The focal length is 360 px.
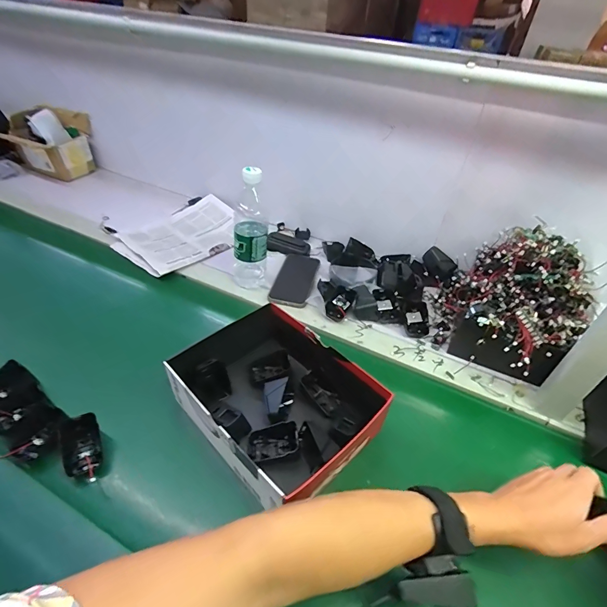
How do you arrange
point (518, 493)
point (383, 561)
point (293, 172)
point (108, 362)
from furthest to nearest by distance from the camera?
point (293, 172), point (108, 362), point (518, 493), point (383, 561)

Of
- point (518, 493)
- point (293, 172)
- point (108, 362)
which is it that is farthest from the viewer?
point (293, 172)

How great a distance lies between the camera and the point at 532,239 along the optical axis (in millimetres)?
569

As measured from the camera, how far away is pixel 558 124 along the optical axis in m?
0.571

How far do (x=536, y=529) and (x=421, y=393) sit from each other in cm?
25.3

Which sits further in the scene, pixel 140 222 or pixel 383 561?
pixel 140 222

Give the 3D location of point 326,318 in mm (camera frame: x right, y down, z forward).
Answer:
(43, 28, 681)

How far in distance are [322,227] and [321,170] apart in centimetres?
18.8

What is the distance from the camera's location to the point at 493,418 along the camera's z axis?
551 millimetres

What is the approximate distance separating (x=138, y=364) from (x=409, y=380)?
83.9cm

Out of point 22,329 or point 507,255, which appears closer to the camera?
point 507,255

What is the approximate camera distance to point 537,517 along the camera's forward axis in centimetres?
34.0

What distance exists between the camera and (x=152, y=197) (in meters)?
1.142

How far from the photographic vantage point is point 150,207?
3.738 feet

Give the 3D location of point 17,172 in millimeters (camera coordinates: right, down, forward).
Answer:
(-793, -363, 1009)

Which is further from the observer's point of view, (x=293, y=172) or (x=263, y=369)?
(x=293, y=172)

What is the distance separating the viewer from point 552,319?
0.554 metres

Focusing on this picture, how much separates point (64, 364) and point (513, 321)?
1229mm

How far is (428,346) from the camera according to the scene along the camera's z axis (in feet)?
2.098

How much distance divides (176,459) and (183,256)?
28.99 inches

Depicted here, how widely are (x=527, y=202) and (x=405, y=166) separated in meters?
0.516

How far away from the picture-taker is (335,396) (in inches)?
21.17

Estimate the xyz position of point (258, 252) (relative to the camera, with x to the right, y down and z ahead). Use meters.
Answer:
(-0.085, -0.096, 0.686)
